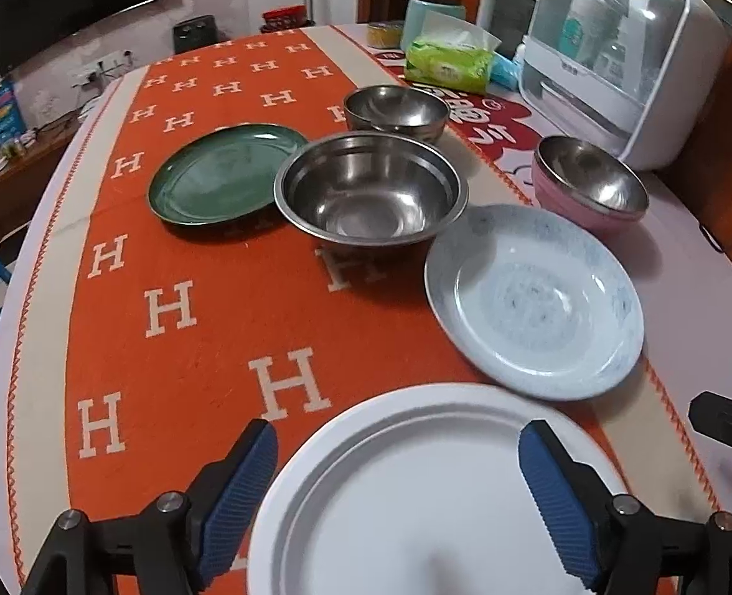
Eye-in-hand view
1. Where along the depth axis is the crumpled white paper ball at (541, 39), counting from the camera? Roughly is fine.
I can't tell, because I don't see any crumpled white paper ball.
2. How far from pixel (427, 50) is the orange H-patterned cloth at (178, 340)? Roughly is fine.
21in.
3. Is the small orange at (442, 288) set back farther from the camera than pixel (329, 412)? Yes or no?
I can't answer that: there isn't a small orange in the photo.
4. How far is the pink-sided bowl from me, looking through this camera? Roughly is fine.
13in.
